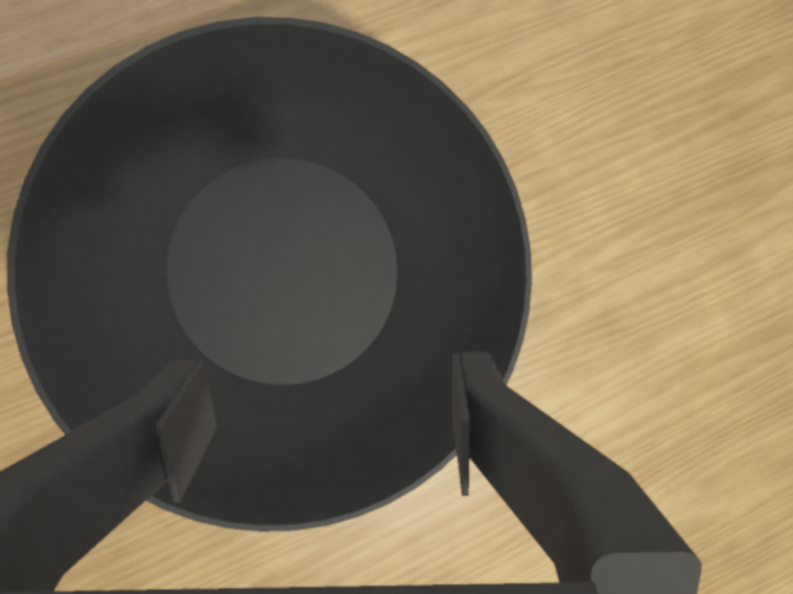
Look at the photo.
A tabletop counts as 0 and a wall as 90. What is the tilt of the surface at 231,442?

Roughly 56 degrees

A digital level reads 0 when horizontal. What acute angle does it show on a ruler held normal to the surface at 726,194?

Roughly 90 degrees

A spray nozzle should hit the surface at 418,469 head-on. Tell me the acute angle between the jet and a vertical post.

Roughly 84 degrees

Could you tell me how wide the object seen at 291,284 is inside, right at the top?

Roughly 224 millimeters

